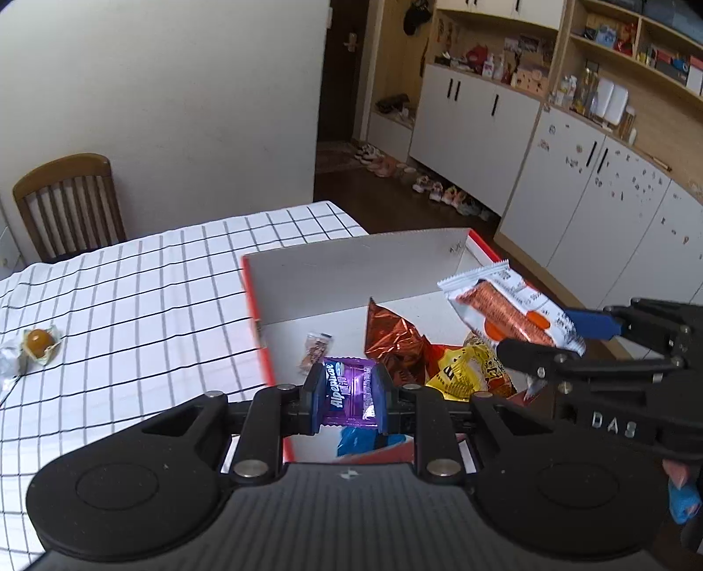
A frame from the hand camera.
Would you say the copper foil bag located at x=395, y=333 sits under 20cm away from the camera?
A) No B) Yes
A)
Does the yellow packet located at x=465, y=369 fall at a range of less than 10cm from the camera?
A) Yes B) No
B)
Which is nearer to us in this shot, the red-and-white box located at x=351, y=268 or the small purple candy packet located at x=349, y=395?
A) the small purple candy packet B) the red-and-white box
A)
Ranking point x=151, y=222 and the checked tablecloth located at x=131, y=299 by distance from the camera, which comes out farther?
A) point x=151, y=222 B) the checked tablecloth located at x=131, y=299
A)
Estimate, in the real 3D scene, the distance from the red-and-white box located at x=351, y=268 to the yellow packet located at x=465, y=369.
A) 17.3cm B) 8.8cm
A)
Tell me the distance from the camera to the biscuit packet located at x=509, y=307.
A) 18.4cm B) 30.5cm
A)
